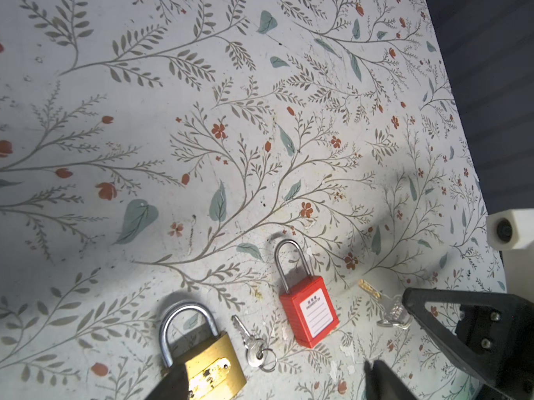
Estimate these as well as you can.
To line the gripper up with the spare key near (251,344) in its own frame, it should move 1.9 centimeters to the left and 8.8 centimeters down.
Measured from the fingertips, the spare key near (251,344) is 12.7 centimeters away.
